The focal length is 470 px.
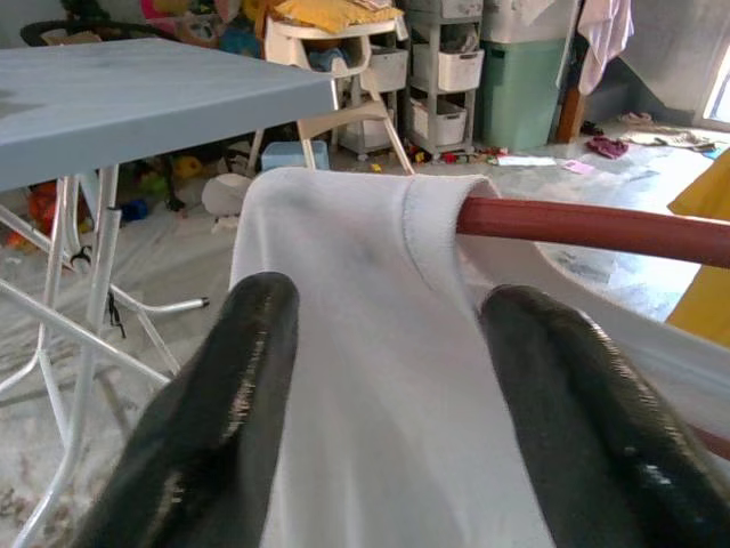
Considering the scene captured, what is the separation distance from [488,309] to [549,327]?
22 mm

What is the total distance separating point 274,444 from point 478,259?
0.071 meters

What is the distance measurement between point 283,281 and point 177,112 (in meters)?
0.509

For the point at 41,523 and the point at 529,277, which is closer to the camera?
the point at 529,277

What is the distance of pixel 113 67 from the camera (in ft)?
2.471

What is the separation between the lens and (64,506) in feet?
2.873

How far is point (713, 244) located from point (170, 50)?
1007mm

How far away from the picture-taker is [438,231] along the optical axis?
0.105 metres

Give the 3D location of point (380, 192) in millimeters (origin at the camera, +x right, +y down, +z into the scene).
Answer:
(3, -20, 119)

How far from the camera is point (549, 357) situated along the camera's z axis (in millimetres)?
74

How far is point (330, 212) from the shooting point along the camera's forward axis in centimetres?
12.8

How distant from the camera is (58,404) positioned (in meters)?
0.907

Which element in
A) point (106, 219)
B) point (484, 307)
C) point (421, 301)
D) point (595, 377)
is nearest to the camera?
point (595, 377)

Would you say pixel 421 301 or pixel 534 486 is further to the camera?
pixel 421 301

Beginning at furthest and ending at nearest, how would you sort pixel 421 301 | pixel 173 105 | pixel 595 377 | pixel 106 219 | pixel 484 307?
pixel 106 219, pixel 173 105, pixel 421 301, pixel 484 307, pixel 595 377

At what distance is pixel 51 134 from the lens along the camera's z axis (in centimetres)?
46.2

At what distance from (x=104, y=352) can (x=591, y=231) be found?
0.812m

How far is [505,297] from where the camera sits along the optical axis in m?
0.095

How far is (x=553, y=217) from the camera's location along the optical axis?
103mm

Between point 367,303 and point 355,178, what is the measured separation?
0.113ft

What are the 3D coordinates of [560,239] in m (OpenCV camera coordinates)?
(0.042, -0.007, 0.103)

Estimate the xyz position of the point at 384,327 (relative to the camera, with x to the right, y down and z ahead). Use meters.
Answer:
(0.004, 0.016, 0.132)
